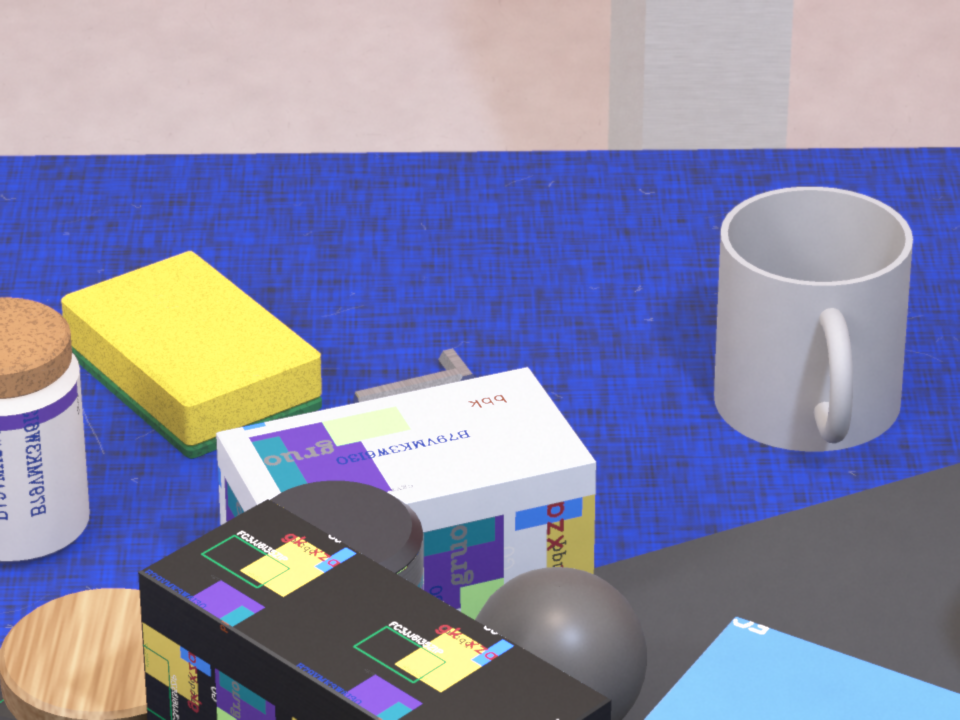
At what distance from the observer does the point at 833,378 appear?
156.7 centimetres

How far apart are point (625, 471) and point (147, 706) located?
416 millimetres

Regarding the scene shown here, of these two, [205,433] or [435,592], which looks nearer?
[435,592]

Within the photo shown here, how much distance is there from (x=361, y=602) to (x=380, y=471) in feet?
0.940

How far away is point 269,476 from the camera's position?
4.848 ft

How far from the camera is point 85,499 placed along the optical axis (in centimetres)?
156.4

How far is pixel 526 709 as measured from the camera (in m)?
1.150

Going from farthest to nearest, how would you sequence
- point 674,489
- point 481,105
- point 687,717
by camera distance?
1. point 481,105
2. point 674,489
3. point 687,717

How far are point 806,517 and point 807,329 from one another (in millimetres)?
80

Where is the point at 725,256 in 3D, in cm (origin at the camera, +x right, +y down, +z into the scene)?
(10.5, -4.4, 160.7)

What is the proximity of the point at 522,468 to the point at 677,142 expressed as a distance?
1293 millimetres

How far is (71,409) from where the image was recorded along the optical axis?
153.0 cm

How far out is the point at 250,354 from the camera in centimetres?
163.6

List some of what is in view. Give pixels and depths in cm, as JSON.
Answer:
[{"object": "mug", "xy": [810, 333], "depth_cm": 159.3}]

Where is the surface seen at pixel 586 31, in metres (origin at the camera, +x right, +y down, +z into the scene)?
(0.101, -0.311, 3.543)

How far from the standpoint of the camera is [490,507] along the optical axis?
1480 millimetres

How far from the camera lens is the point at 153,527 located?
1.579 meters
